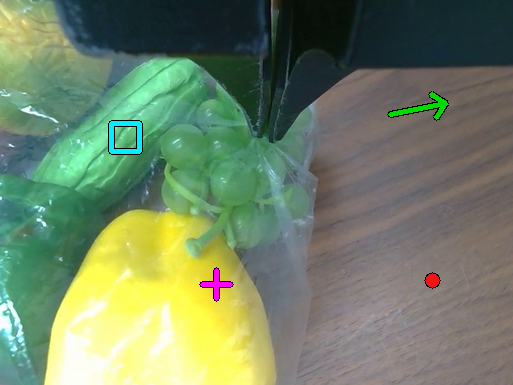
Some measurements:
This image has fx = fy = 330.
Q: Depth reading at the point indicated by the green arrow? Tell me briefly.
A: It's 7.6 inches away.
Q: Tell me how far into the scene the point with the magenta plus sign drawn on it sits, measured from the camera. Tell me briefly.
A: About 4.6 inches from the camera.
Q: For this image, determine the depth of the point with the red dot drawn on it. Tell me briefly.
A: The point with the red dot drawn on it sits about 6.5 inches away.
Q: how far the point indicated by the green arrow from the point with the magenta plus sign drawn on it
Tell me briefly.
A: That's roughly 6.6 inches.
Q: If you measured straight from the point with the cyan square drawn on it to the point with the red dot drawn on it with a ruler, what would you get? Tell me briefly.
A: Straight line: 6.5 inches.
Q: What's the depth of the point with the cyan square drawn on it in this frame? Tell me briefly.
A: That's 6.3 inches.
